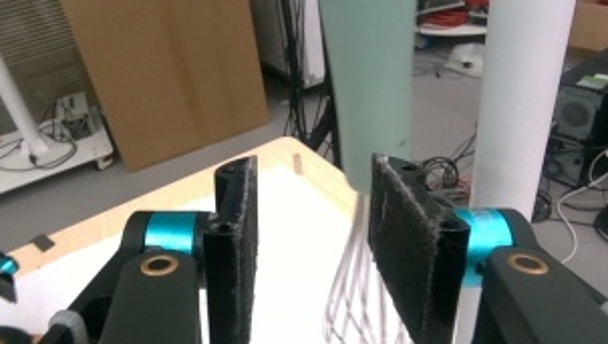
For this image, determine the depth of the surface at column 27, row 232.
~168.9 centimetres

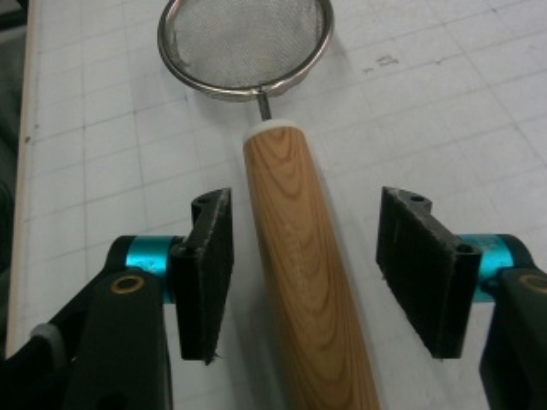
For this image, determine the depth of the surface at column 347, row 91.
~15.5 centimetres

